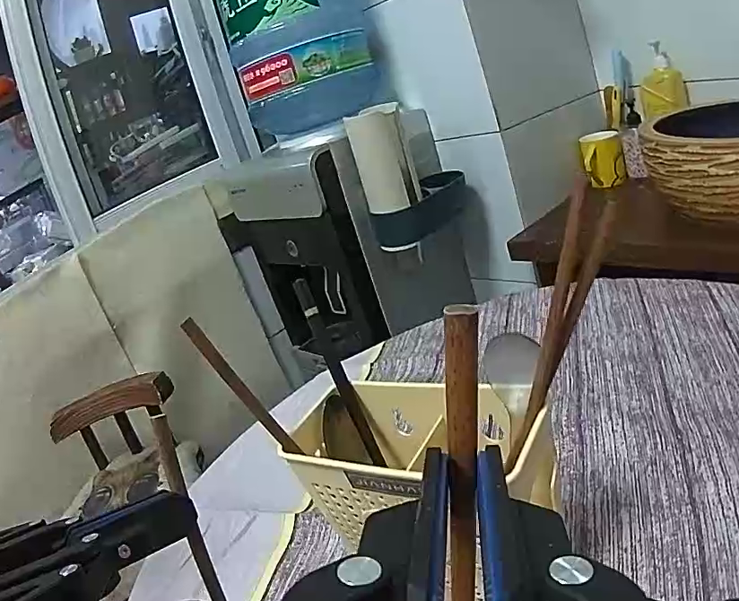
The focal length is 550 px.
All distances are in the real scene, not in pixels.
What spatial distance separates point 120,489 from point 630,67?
1.271 metres

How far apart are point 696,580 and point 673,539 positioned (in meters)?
0.039

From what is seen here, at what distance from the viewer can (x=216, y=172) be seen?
3.707 ft

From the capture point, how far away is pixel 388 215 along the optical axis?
2.893 ft

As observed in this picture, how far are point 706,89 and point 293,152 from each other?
822mm

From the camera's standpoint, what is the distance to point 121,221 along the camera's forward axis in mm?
1016

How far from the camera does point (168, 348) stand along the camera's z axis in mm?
1054

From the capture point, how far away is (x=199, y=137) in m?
1.125

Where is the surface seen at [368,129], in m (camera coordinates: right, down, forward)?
(-0.007, -0.261, 0.822)

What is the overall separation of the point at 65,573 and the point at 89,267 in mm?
934

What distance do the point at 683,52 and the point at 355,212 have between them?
2.429ft

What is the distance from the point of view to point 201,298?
1.098m

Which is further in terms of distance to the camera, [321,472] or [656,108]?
[656,108]

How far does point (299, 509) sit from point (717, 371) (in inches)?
15.88

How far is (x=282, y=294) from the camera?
1152 mm

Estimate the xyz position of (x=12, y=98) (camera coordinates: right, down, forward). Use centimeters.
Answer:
(-76.7, -42.0, 92.4)

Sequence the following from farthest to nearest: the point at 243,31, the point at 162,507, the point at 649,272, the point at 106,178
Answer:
1. the point at 106,178
2. the point at 243,31
3. the point at 649,272
4. the point at 162,507

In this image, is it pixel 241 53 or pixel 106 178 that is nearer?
pixel 241 53

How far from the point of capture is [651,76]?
92.9 centimetres

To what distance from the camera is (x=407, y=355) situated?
661 mm

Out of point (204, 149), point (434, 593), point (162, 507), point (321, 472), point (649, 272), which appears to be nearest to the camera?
point (434, 593)

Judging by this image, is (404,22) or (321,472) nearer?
(321,472)

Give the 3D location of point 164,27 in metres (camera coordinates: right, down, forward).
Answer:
(-0.475, -0.598, 1.061)
